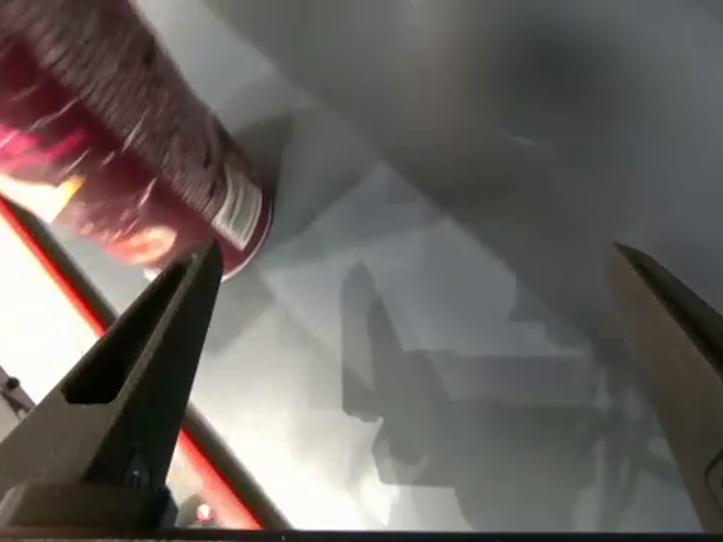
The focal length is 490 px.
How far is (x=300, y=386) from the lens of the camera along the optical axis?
0.210 metres

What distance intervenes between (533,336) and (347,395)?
82 millimetres

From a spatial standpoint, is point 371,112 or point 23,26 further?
point 371,112

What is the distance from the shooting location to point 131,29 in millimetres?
131

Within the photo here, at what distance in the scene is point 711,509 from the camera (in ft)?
0.258

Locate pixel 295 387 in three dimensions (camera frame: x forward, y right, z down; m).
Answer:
(0.210, -0.028, 0.050)

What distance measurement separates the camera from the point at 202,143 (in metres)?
0.170

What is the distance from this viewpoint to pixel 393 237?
0.729 ft

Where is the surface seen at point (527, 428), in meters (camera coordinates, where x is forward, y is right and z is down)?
(0.194, 0.067, 0.063)

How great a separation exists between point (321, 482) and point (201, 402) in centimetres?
6.3

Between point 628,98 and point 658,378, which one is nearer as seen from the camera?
point 658,378

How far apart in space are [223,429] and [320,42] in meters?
0.196

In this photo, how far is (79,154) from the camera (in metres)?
0.131

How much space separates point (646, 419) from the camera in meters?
0.189

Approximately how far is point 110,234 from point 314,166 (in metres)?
0.102

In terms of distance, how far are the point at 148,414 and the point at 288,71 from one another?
213mm

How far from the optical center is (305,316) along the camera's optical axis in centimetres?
21.8

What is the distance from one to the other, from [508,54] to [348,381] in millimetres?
175

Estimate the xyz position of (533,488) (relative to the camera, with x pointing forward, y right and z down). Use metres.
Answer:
(0.188, 0.067, 0.085)

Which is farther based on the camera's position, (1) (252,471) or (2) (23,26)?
(1) (252,471)

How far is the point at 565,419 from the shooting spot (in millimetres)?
193
